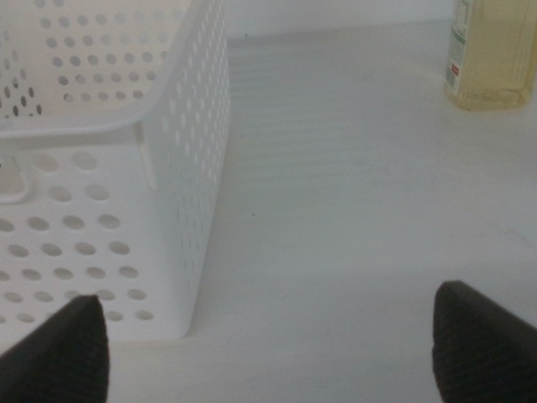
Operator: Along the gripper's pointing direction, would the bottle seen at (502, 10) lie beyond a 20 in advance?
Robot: No
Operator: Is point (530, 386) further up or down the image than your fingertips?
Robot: Down
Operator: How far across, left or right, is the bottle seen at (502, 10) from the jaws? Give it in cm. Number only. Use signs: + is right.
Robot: 16.8
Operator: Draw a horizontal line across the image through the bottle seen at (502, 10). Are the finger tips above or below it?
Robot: Below
